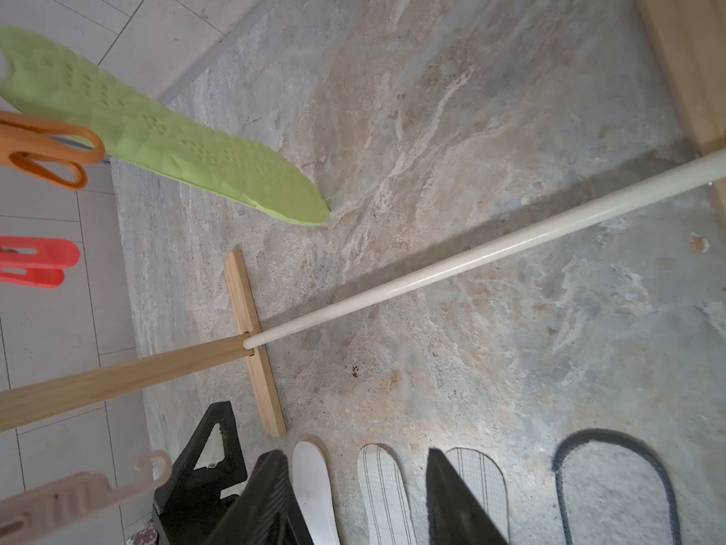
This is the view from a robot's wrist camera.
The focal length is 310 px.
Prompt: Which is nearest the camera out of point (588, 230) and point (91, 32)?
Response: point (588, 230)

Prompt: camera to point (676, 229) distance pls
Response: 19.1cm

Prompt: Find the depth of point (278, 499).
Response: 7.7cm

